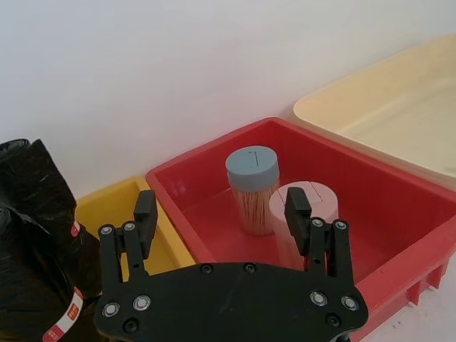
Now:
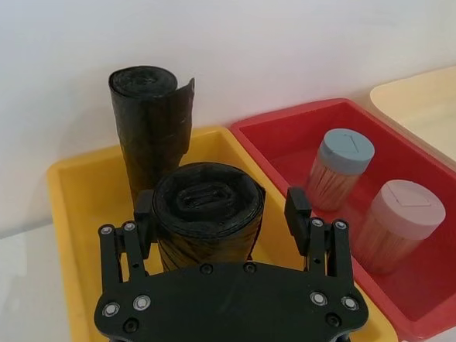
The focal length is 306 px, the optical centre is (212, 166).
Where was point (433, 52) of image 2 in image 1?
[358, 49]
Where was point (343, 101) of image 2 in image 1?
[268, 121]
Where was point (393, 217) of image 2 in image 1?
[282, 223]
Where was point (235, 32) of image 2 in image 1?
[112, 90]
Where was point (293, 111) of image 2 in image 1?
[214, 143]
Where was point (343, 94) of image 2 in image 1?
[270, 113]
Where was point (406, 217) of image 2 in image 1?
hidden
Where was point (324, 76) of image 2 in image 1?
[237, 103]
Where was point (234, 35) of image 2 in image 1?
[112, 92]
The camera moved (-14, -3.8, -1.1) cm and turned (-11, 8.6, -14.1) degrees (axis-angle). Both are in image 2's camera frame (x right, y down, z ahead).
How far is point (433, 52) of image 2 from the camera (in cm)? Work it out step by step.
Same point in image 1: (358, 49)
Lens distortion: small
Corrected for the turn = (358, 49) rotated by (11, -8.6, 14.1) degrees = (346, 23)
Parallax in x = 346 - 433 = -87 px
Pixels from centre = 346 - 212 = 134 px
Depth = (focal length * move right - pixels from centre * move ahead) / parallax = (306 * (-14) - 134 * (-1.1)) / (-87) = (-4284 - (-147.4)) / (-87) = -4136.6 / (-87) = 47.5 cm
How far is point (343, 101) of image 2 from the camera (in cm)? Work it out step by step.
Same point in image 1: (268, 121)
Lens distortion: small
Corrected for the turn = (268, 121) rotated by (11, -8.6, 14.1) degrees = (240, 70)
Parallax in x = 240 - 343 = -103 px
Pixels from centre = 240 - 212 = 28 px
Depth = (focal length * move right - pixels from centre * move ahead) / parallax = (306 * (-14) - 28 * (-1.1)) / (-103) = (-4284 - (-30.8)) / (-103) = -4253.2 / (-103) = 41.3 cm
